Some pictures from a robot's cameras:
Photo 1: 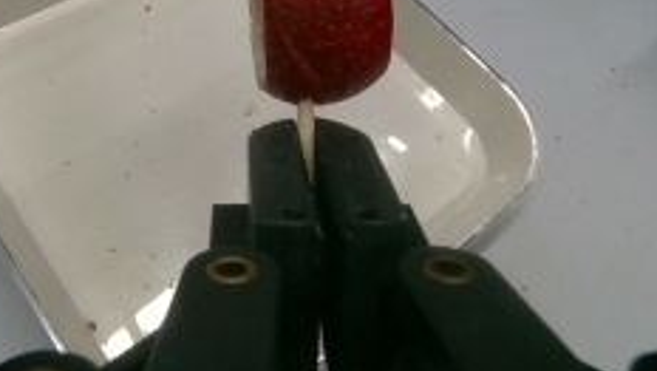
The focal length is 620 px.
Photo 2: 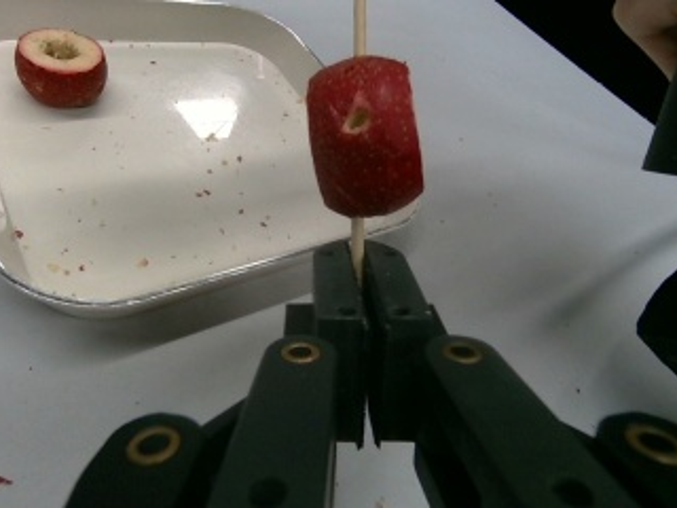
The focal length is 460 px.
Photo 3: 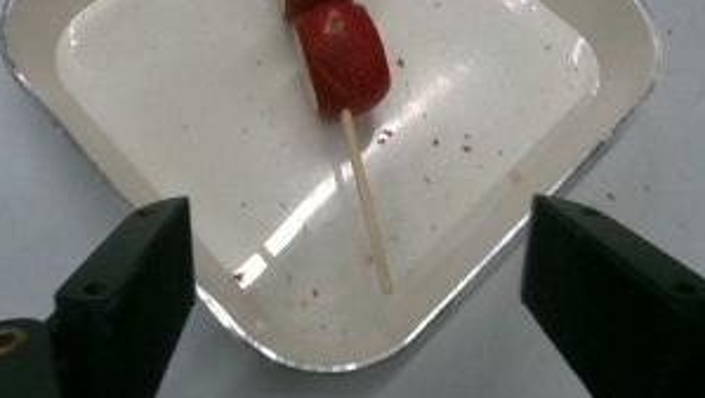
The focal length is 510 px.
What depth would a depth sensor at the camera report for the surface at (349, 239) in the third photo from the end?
~7.6 cm.
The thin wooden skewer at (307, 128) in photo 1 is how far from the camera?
~9.6 cm.
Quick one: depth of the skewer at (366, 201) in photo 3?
~14.2 cm.
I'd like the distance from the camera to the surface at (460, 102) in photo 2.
~29.7 cm.
